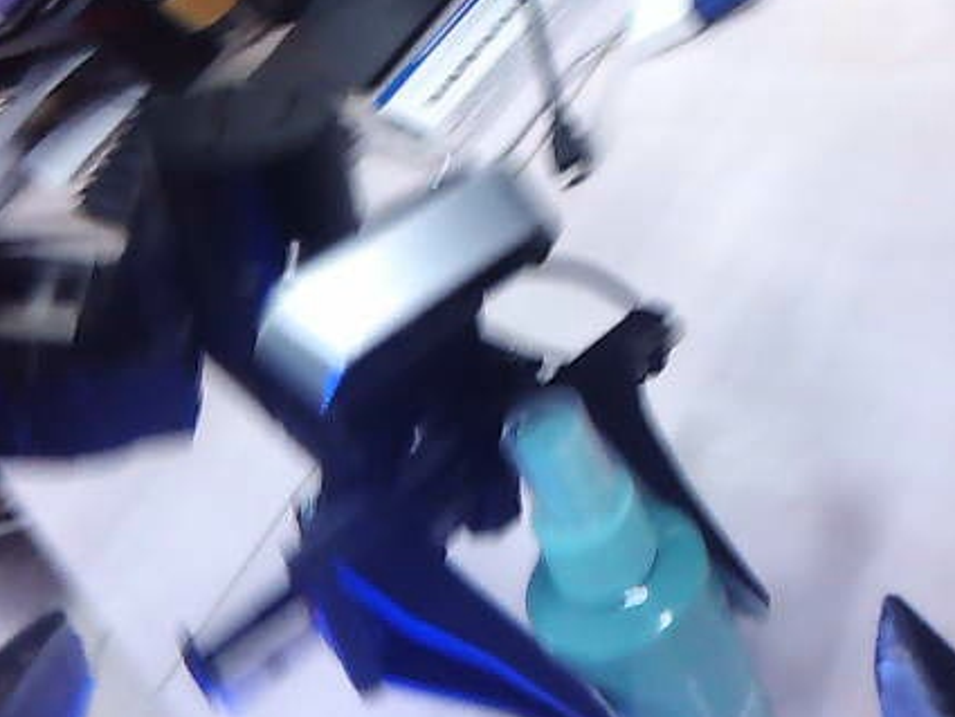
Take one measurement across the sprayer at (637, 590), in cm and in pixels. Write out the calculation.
True size ~ 4.6 cm
Edge pixels: (555, 657), (702, 539)
Size in the image = sqrt((702 - 555)**2 + (657 - 539)**2) = 189 px
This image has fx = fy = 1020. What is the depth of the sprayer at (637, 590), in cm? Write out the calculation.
Distance from the camera = focal length * true size / size in the image = 1020 * 4.6 / 189 = 24.8 cm
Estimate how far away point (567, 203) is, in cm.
53.0
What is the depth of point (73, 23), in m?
1.00
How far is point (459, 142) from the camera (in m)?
0.63
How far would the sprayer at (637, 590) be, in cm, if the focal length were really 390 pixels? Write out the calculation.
Distance from the camera = focal length * true size / size in the image = 390 * 4.6 / 189 = 9.5 cm
